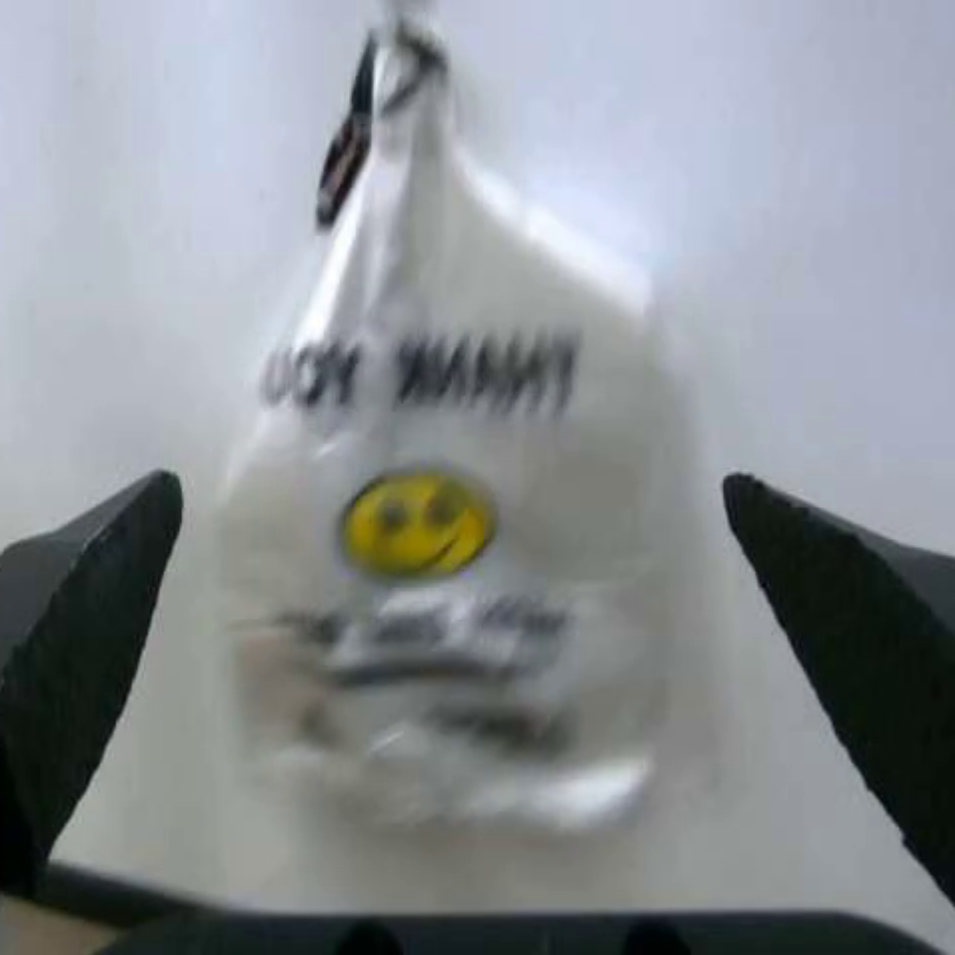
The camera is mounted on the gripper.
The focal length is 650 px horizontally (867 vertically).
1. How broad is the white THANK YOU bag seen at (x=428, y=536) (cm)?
28.1 centimetres
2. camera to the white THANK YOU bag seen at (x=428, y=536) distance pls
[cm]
47.9 centimetres
